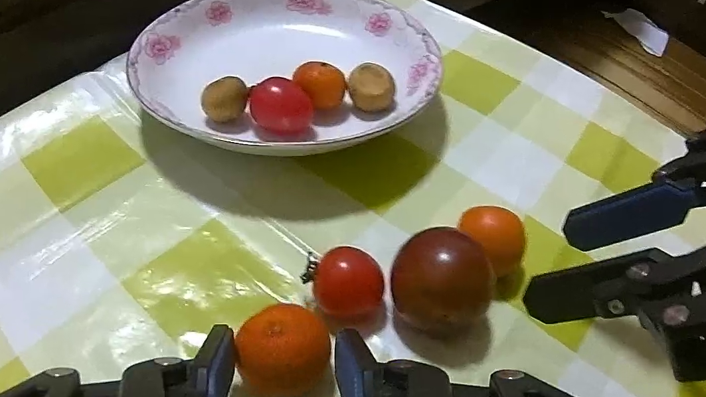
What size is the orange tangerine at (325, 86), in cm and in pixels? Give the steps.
Actual size ≈ 3.1 cm
Opposite edges: (307, 61), (339, 106)
Size in pixels = √((339 − 307)² + (106 − 61)²) = 55 px
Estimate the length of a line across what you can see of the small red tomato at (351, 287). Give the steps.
Actual size ≈ 2.9 cm
Opposite edges: (312, 285), (384, 289)
Size in pixels = √((384 − 312)² + (289 − 285)²) = 72 px
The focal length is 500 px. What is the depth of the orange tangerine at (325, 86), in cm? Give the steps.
Depth = focal length × actual size ÷ size in pixels = 500 × 3.1 ÷ 55 = 28.2 cm
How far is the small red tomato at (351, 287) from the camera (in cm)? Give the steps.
Depth = focal length × actual size ÷ size in pixels = 500 × 2.9 ÷ 72 = 20.1 cm
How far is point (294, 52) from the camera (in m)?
0.317
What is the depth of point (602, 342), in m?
0.185
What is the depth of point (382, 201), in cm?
24.3
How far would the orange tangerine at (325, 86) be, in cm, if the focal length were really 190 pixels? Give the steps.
Depth = focal length × actual size ÷ size in pixels = 190 × 3.1 ÷ 55 = 10.7 cm
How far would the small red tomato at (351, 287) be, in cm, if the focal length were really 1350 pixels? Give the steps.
Depth = focal length × actual size ÷ size in pixels = 1350 × 2.9 ÷ 72 = 54.4 cm
